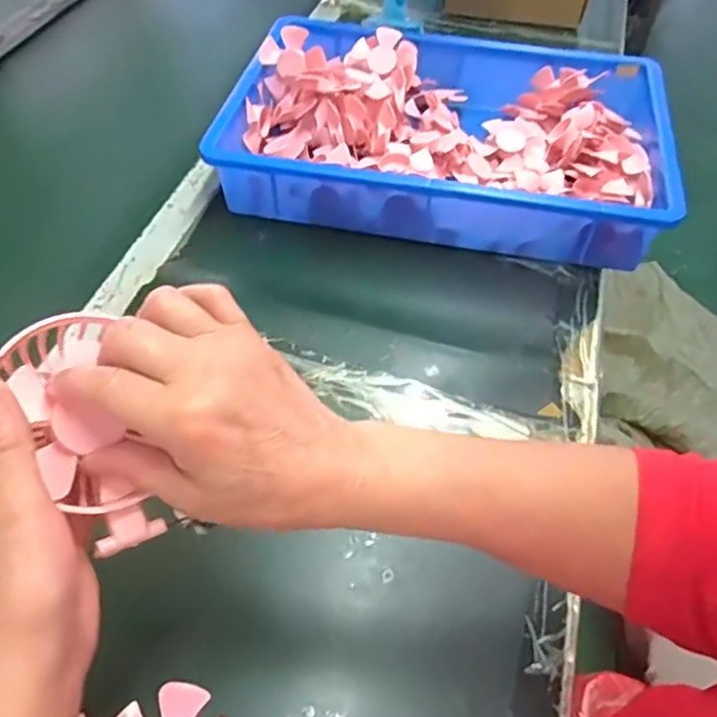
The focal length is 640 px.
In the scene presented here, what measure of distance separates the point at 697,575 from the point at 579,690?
402mm

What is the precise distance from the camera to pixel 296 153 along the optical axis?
65.6 cm

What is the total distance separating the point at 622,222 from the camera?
55.3 cm

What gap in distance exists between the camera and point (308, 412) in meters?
0.28

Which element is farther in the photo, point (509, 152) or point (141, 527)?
point (509, 152)

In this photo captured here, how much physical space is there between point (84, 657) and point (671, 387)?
3.546ft

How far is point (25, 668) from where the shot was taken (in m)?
0.23

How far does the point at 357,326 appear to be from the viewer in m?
0.55

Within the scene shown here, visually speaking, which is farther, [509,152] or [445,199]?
[509,152]

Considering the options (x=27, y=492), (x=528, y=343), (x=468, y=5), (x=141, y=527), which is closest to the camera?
(x=27, y=492)

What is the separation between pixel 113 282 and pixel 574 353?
1.342ft

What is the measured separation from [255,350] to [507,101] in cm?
57.5

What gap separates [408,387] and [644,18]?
6.457 ft

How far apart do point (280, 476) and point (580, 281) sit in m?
0.43

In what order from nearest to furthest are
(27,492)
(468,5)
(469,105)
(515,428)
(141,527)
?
(27,492), (141,527), (515,428), (469,105), (468,5)

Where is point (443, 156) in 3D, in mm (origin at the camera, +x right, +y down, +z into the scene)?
(85, -203, 642)

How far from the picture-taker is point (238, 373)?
0.27 meters

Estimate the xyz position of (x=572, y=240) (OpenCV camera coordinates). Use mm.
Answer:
(194, -107, 581)

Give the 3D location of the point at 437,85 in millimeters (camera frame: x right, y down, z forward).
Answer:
(89, -311, 730)

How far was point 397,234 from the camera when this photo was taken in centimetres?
62.1

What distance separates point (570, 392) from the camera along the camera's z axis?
0.53 metres

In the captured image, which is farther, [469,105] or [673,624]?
[469,105]

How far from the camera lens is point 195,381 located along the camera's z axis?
25.5 centimetres
